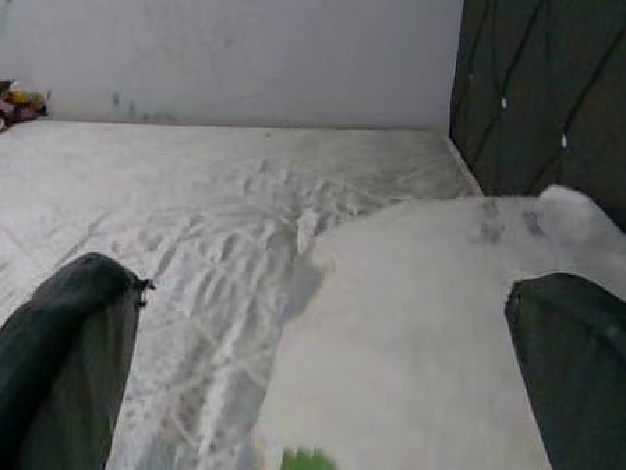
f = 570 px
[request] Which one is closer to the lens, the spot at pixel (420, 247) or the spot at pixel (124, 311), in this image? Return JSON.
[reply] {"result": "spot at pixel (124, 311)"}
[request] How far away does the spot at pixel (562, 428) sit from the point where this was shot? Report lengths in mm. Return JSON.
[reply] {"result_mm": 89}
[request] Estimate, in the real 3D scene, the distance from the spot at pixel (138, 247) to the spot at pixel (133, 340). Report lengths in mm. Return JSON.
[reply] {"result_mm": 742}
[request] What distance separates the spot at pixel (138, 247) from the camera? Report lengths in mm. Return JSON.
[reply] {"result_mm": 807}
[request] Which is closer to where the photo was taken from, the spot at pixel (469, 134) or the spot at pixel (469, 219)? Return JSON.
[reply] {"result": "spot at pixel (469, 219)"}
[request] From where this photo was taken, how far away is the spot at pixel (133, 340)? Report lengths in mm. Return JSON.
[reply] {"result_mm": 99}
